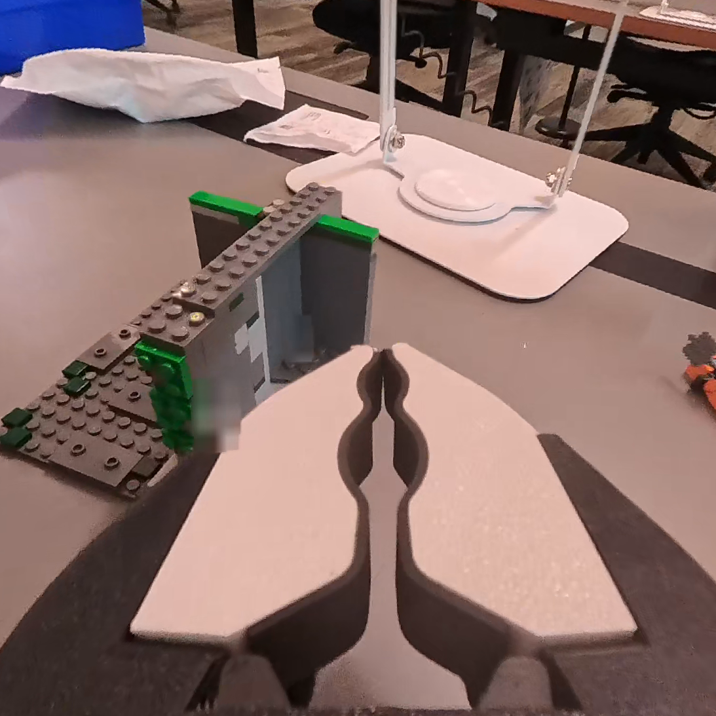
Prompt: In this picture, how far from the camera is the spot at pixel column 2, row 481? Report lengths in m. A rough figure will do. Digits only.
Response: 0.21

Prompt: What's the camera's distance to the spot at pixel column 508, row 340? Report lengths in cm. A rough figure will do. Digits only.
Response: 28

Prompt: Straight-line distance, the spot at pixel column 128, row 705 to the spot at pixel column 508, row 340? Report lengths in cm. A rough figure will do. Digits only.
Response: 26

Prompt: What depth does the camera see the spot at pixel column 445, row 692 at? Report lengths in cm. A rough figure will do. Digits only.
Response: 16

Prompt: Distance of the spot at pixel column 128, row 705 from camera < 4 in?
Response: Yes.

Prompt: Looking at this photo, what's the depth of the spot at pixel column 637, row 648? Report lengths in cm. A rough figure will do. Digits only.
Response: 6

